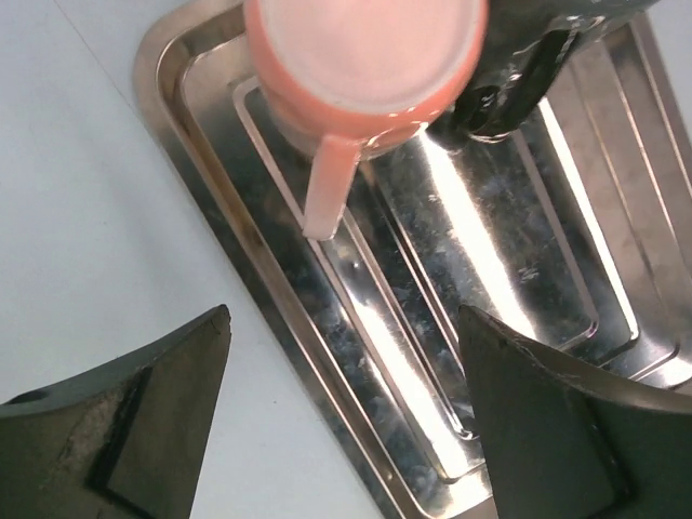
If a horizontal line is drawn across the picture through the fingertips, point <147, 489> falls below it.
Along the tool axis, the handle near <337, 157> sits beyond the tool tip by 4.9 centimeters.
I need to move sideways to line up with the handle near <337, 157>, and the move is 0.2 centimeters left.
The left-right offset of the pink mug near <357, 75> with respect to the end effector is 0.5 centimeters right.
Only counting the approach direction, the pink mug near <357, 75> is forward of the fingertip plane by 5.4 centimeters.
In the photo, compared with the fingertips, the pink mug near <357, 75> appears higher.
